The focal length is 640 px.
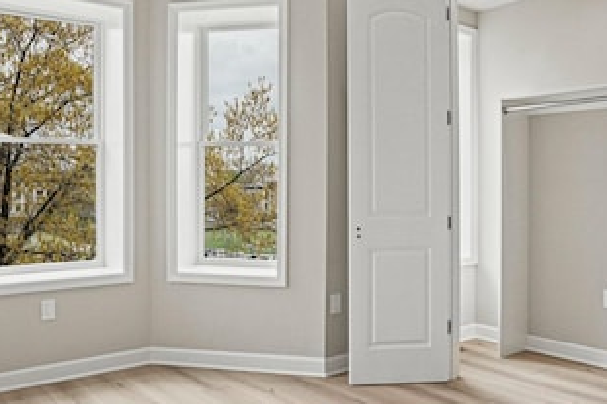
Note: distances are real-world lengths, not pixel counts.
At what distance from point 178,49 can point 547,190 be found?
2660 mm

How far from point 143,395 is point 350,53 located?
2221 mm

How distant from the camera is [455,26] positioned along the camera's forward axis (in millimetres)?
3720

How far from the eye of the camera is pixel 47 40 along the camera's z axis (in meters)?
3.92

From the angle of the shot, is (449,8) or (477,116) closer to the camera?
(449,8)

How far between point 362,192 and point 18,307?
2.05 meters

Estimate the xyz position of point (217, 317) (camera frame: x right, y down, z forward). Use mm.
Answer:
(-541, 721, 4012)

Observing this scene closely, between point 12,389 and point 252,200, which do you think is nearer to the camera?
point 12,389

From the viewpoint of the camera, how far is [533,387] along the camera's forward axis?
369 cm

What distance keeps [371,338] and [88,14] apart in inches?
104

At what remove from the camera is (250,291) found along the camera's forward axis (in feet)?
13.0

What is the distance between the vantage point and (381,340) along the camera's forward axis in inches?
146

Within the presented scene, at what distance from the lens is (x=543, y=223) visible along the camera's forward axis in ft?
14.6

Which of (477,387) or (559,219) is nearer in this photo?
(477,387)

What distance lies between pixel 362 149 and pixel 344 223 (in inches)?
21.2

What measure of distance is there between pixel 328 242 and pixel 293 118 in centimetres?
79

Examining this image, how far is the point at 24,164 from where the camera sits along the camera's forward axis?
383cm

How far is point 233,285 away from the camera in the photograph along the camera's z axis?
3979 millimetres

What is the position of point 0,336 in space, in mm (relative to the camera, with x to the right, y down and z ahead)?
(-1689, 750, 3544)

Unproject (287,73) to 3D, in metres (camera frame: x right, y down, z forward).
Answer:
(-0.10, -0.79, 3.89)

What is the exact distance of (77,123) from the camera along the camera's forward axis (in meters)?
3.99
